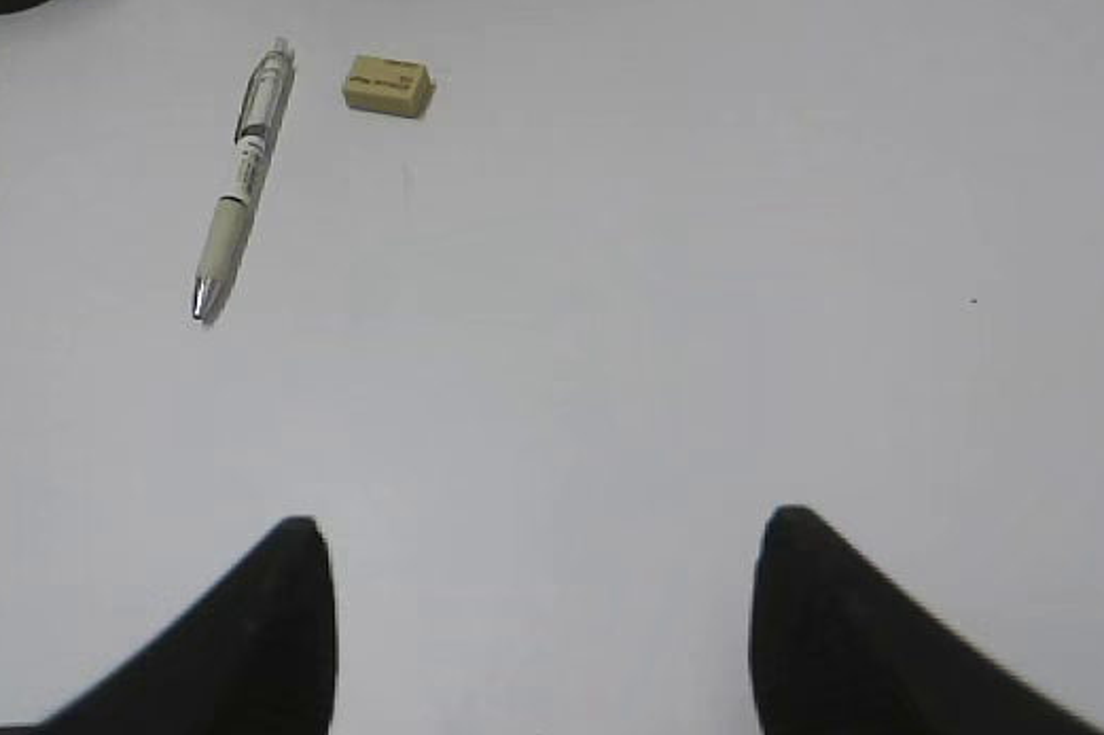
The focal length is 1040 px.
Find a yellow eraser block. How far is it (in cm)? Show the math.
Pixel: (380, 85)
Edges: (345, 78), (431, 93)
Span in the image = sqrt((431 - 345)**2 + (93 - 78)**2) = 87 px
Actual span ~ 3.6 cm
Depth = focal length * actual span / span in the image = 1040 * 3.6 / 87 = 43.0 cm
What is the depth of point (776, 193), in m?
0.400
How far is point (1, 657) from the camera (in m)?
0.332
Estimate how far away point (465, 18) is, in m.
0.461
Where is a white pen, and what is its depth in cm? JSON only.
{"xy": [272, 77], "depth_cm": 44.9}
